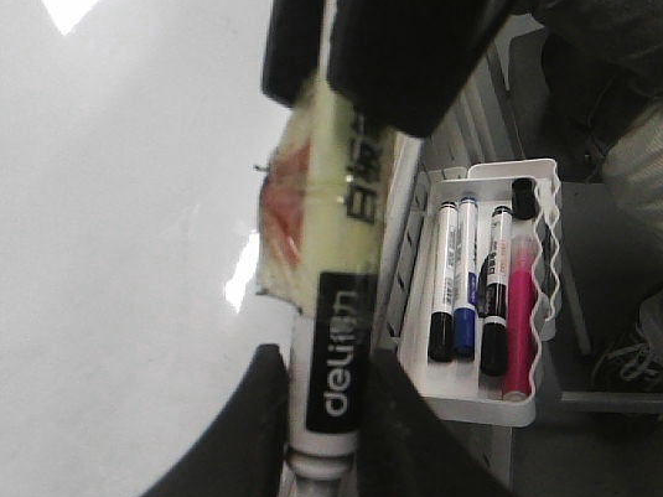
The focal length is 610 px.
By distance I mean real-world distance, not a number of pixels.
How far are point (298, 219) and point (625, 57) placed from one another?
2.223 feet

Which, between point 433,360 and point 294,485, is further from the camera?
point 433,360

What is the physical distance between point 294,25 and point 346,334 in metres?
0.06

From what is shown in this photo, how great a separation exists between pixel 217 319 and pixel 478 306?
0.25 meters

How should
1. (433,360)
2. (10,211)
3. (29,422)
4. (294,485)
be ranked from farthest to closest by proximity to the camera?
(433,360), (10,211), (29,422), (294,485)

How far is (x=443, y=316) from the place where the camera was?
1.387 feet

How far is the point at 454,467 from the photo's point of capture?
0.252 ft

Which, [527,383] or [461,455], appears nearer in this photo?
[461,455]

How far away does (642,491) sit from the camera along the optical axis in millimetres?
1073

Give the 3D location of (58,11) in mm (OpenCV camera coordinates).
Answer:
(-118, -102, 261)

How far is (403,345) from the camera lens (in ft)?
1.38

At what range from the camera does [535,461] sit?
3.801 feet

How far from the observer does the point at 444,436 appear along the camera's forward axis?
84mm

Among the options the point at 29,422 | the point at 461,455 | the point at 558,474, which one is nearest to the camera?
the point at 461,455

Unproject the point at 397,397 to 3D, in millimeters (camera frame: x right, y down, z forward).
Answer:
(10, 22, 93)

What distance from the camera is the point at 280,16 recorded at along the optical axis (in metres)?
0.11

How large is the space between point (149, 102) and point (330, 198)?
0.19 meters

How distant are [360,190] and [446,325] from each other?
0.33m

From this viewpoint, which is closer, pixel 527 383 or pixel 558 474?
pixel 527 383

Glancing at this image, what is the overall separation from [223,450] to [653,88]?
2.421 ft

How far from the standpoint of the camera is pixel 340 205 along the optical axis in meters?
0.10

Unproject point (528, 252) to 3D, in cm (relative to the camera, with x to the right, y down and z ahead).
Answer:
(14.0, 0.2, 43.7)

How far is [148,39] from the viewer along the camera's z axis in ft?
0.91
